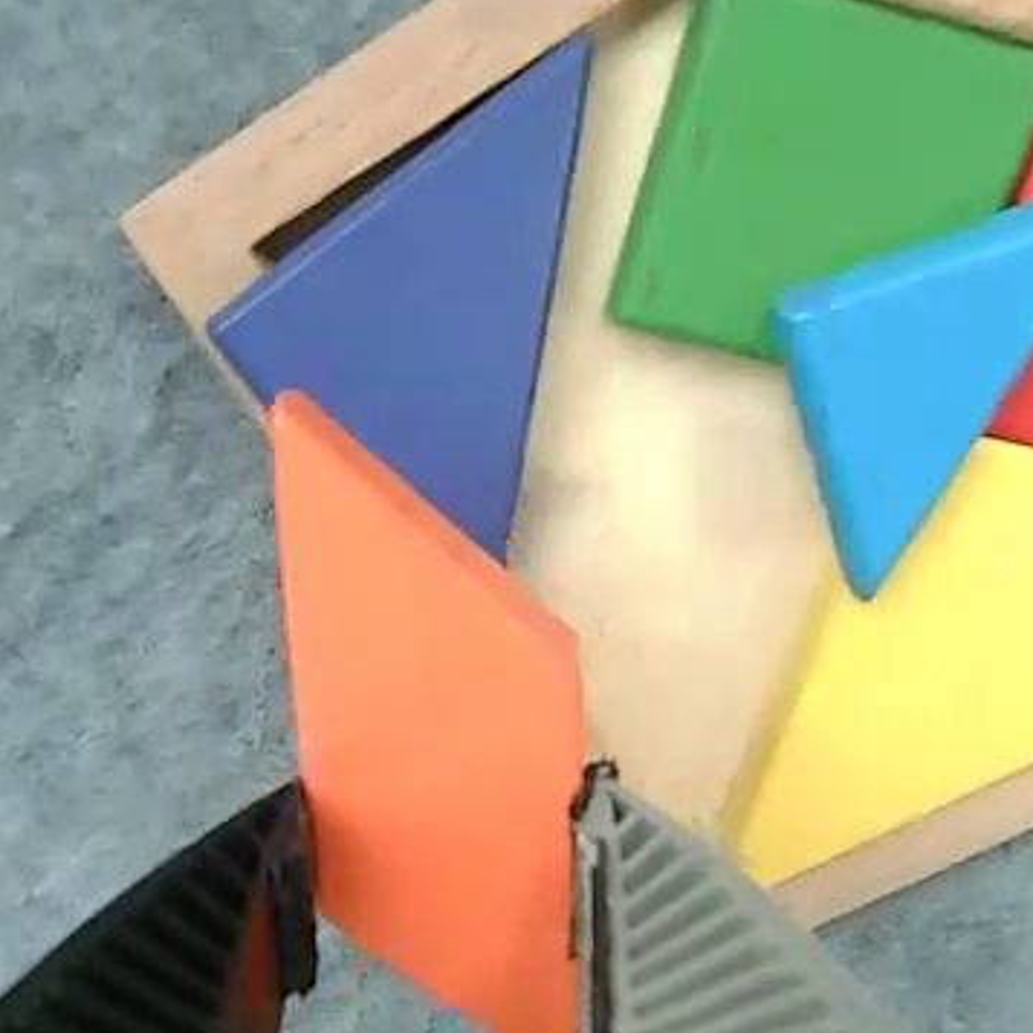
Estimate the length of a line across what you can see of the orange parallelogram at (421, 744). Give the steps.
Actual size ≈ 3.0 cm
Endpoints: (299, 757), (584, 728)
Size in pixels = √((584 - 299)² + (757 - 728)²) = 286 px
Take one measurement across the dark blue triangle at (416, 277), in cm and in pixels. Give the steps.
Actual size ≈ 2.7 cm
Endpoints: (283, 254), (548, 300)
Size in pixels = √((548 - 283)² + (300 - 254)²) = 269 px
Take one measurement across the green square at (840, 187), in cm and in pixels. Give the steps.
Actual size ≈ 3.3 cm
Endpoints: (657, 135), (968, 225)
Size in pixels = √((968 - 657)² + (225 - 135)²) = 324 px
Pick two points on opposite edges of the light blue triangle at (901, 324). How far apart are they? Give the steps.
Actual size ≈ 2.2 cm
Endpoints: (830, 277), (1009, 396)
Size in pixels = √((1009 - 830)² + (396 - 277)²) = 215 px
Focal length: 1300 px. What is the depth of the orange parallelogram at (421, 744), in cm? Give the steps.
Depth = focal length · actual size / size in pixels = 1300 · 3.0 / 286 = 13.6 cm
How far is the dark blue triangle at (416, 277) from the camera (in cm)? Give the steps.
Depth = focal length · actual size / size in pixels = 1300 · 2.7 / 269 = 13.0 cm
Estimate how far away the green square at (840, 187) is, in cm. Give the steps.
Depth = focal length · actual size / size in pixels = 1300 · 3.3 / 324 = 13.2 cm
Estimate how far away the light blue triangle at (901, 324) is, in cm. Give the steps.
Depth = focal length · actual size / size in pixels = 1300 · 2.2 / 215 = 13.3 cm
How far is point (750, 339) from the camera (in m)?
0.137
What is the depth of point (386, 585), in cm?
12.5
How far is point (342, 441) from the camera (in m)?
0.126
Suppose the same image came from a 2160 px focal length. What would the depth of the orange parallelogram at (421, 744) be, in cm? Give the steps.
Depth = focal length · actual size / size in pixels = 2160 · 3.0 / 286 = 22.7 cm
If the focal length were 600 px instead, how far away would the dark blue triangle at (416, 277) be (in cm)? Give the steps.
Depth = focal length · actual size / size in pixels = 600 · 2.7 / 269 = 6.0 cm
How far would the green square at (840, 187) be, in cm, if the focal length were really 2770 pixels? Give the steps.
Depth = focal length · actual size / size in pixels = 2770 · 3.3 / 324 = 28.2 cm
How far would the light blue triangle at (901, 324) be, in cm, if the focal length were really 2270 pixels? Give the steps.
Depth = focal length · actual size / size in pixels = 2270 · 2.2 / 215 = 23.2 cm
